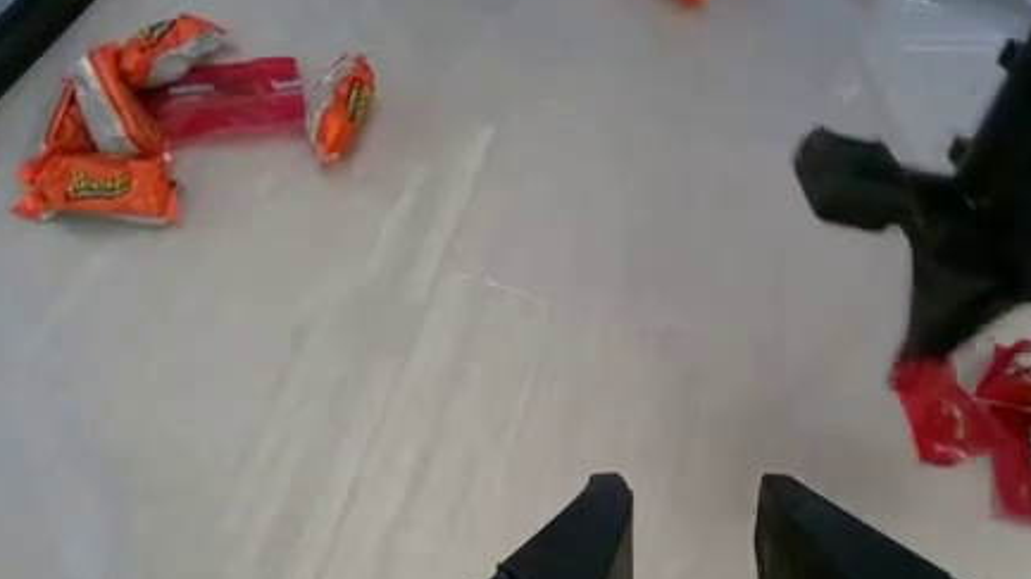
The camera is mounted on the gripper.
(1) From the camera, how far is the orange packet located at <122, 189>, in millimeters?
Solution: 406
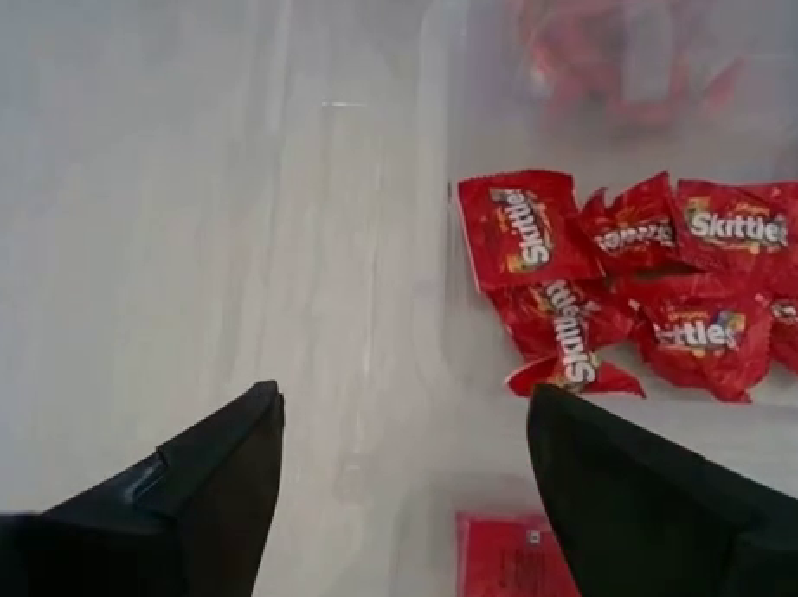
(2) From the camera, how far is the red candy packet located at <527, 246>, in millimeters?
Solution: 331
